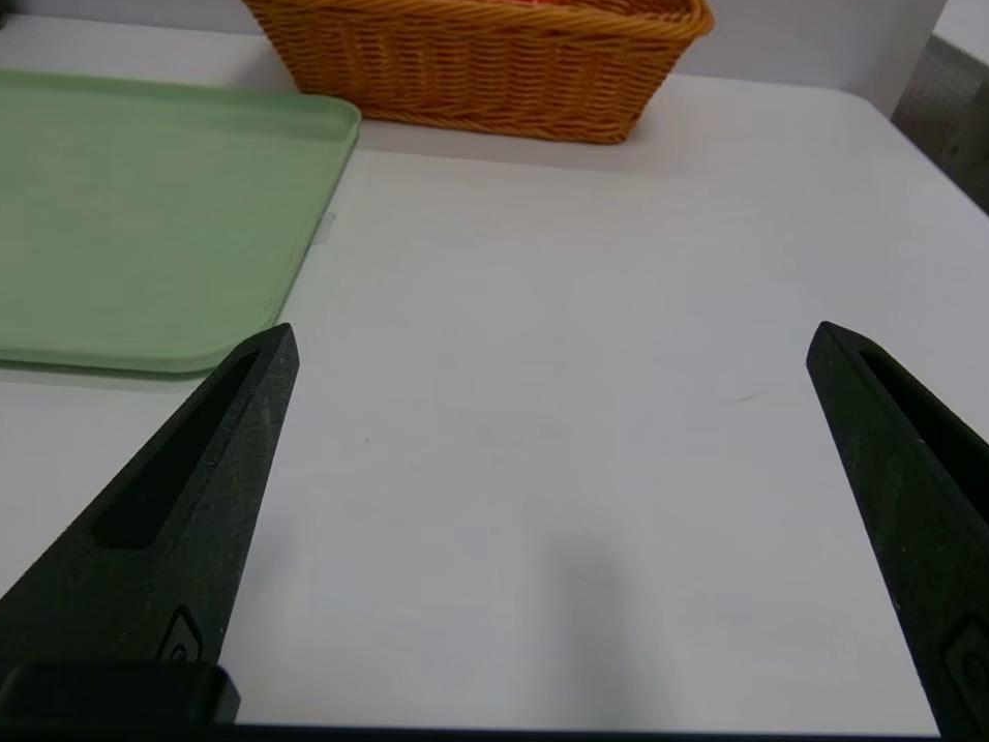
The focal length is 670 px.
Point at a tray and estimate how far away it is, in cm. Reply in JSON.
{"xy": [53, 203], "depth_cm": 34.1}
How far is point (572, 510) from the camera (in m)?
0.230
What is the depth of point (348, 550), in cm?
21.2
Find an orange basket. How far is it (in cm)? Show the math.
Location: (487, 63)
Opposite edges: (289, 70), (670, 70)
Apparent span = 670 - 289 = 381 px
Physical span ≈ 24.2 cm
Depth = focal length * physical span / apparent span = 670 * 24.2 / 381 = 42.6 cm
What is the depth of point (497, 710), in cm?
17.9
